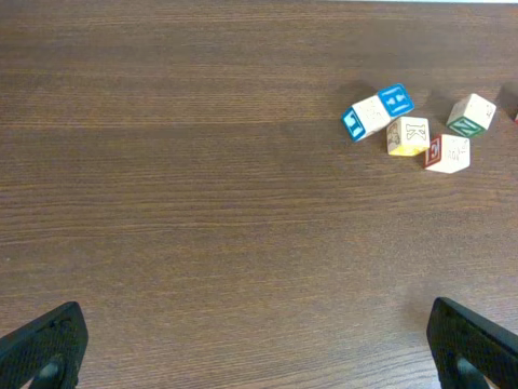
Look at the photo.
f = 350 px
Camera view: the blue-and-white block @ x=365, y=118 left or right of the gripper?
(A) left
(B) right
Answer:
B
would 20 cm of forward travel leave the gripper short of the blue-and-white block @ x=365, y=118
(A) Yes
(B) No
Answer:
A
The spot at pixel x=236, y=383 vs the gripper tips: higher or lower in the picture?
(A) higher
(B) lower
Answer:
B
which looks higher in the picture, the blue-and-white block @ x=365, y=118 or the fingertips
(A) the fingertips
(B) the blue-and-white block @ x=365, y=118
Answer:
B
